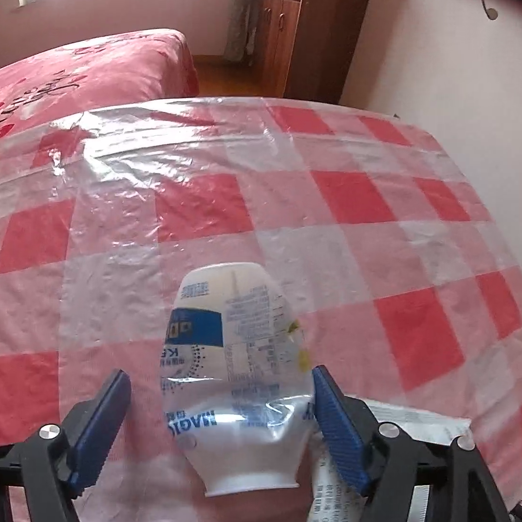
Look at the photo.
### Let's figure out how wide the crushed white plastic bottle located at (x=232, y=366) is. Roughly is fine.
approximately 6 centimetres

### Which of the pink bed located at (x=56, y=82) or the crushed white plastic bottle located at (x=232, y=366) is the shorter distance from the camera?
the crushed white plastic bottle

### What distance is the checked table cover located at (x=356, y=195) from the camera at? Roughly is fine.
approximately 19 centimetres

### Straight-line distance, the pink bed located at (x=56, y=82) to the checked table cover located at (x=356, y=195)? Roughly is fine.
approximately 80 centimetres

